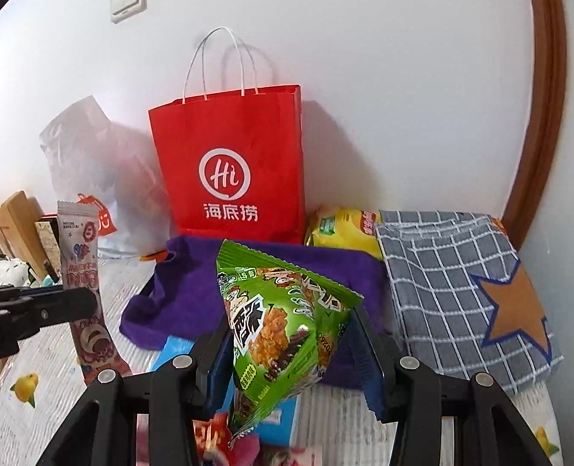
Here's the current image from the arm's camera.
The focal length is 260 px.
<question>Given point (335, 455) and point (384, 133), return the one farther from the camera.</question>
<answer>Point (384, 133)</answer>
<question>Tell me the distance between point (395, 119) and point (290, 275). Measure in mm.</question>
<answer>408 millimetres</answer>
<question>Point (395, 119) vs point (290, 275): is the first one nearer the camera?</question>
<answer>Nope</answer>
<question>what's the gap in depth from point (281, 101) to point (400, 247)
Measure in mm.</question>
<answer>69 millimetres</answer>
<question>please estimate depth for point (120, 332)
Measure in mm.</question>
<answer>315 millimetres</answer>
